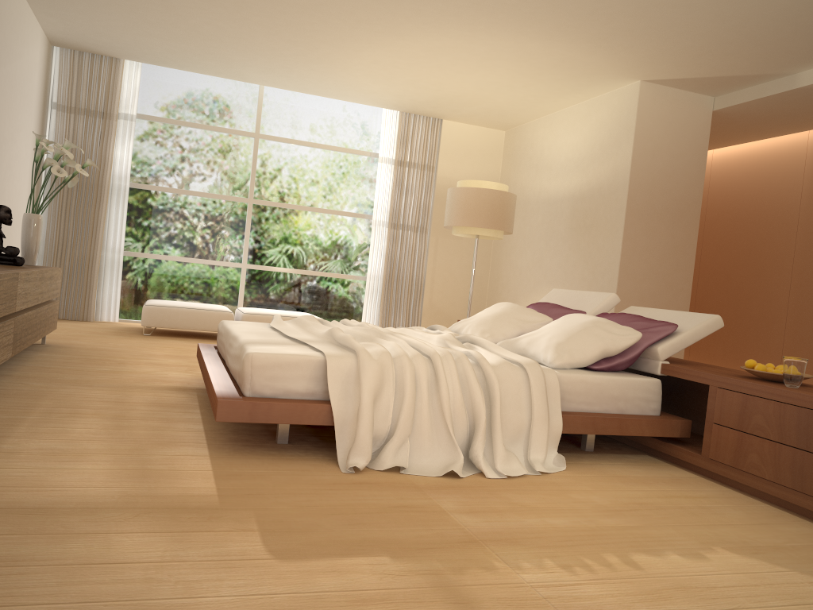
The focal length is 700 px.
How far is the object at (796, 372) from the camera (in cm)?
334.0
